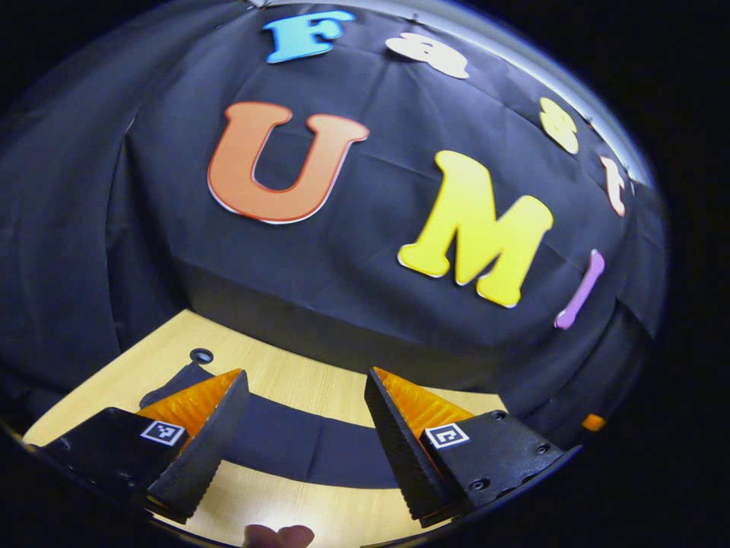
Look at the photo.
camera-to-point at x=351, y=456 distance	32.6 centimetres.
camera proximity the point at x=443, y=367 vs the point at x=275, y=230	The point at x=275, y=230.
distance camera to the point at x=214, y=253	46.4 centimetres.
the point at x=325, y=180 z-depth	44.7 centimetres.
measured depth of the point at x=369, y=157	44.0 centimetres.
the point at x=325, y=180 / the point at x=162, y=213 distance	40.3 centimetres.
